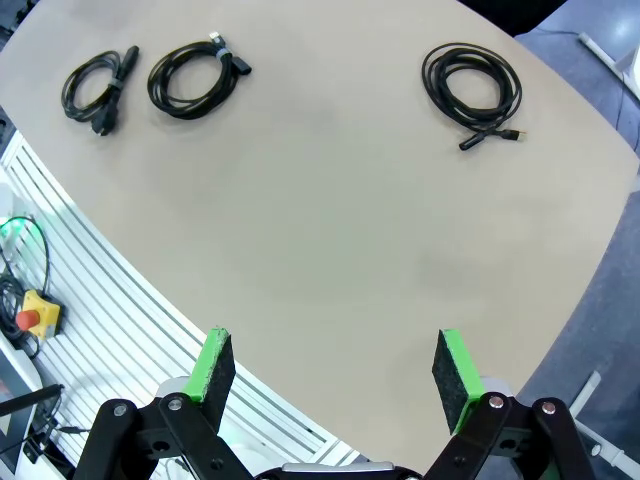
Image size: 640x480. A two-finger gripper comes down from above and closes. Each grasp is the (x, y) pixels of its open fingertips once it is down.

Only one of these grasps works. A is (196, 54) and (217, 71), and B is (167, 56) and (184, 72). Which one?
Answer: B

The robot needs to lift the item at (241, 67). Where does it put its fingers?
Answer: [[154, 115], [181, 92]]

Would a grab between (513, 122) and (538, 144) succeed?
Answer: No

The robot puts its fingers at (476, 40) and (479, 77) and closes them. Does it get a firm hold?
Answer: Yes

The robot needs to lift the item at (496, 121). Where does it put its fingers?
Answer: [[489, 101], [516, 122]]

